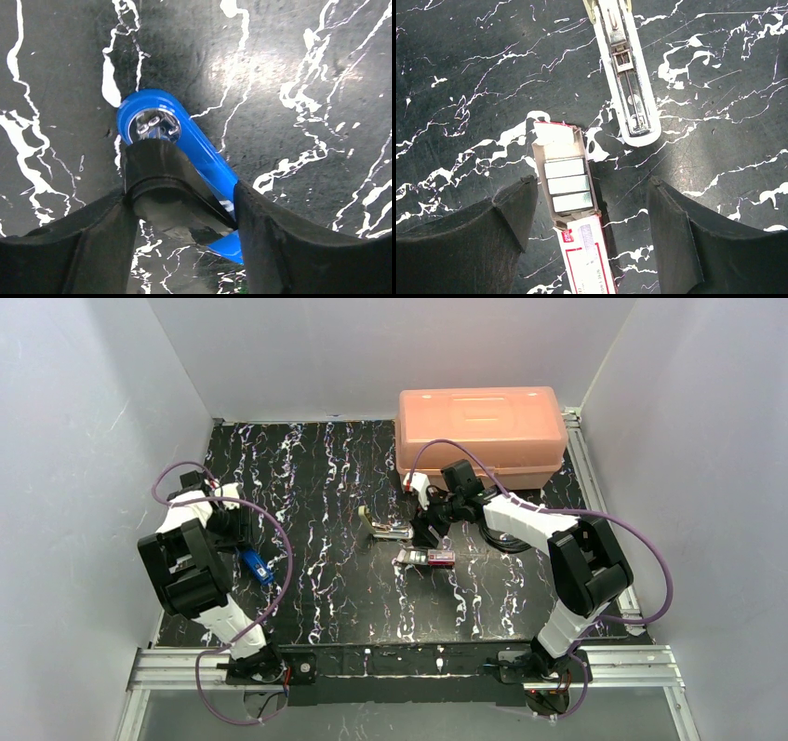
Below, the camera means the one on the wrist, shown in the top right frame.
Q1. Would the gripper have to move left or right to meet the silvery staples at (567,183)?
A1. Left

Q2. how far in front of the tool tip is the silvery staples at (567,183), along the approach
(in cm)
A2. Approx. 3.3 cm

